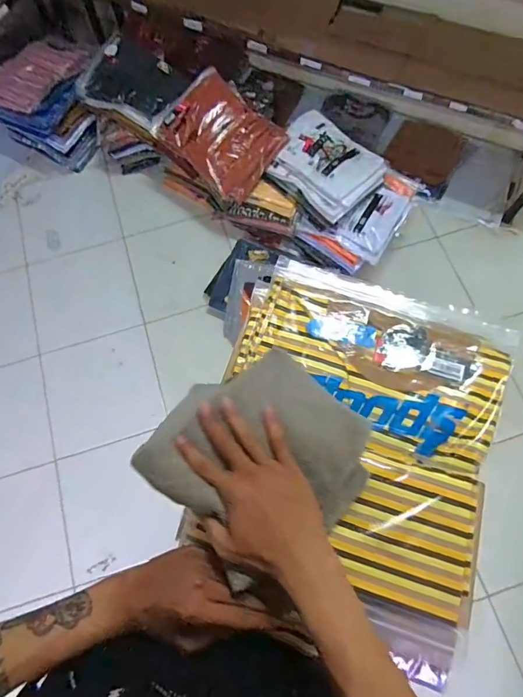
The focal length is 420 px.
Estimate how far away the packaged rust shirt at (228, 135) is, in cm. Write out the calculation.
Edges: (172, 104), (258, 181)
True size ≈ 40.6 cm
Apparent size = √((258 - 172)² + (181 - 104)²) = 115 px
Distance = focal length × true size / apparent size = 420 × 40.6 / 115 = 148.3 cm
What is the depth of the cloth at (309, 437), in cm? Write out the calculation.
Edges: (191, 387), (343, 515)
True size ≈ 21.1 cm
Apparent size = √((343 - 191)² + (515 - 387)²) = 199 px
Distance = focal length × true size / apparent size = 420 × 21.1 / 199 = 44.5 cm
